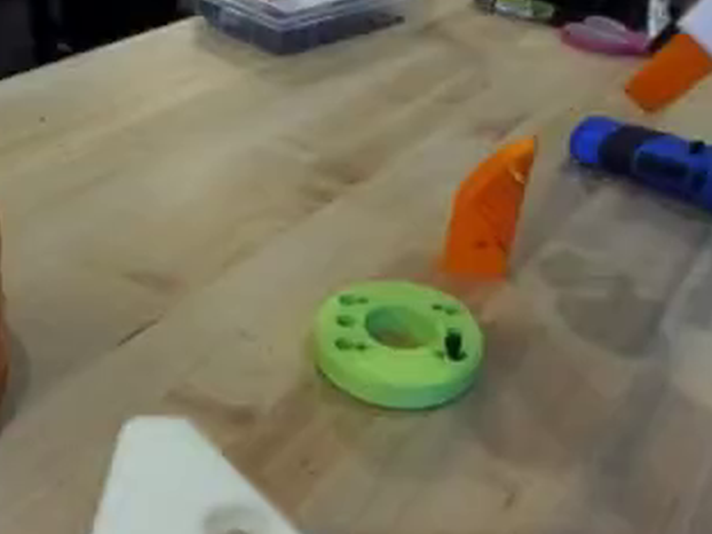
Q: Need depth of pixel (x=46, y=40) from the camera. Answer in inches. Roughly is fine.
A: The camera is 112in from pixel (x=46, y=40).
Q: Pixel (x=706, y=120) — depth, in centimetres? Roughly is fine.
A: It's 78cm away.
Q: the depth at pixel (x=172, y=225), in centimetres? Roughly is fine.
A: About 54cm.
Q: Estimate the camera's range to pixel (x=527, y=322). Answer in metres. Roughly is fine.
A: The depth is 0.49m.
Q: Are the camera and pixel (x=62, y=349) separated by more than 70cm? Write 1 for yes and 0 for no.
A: 0
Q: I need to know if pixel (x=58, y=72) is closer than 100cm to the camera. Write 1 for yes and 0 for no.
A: 1
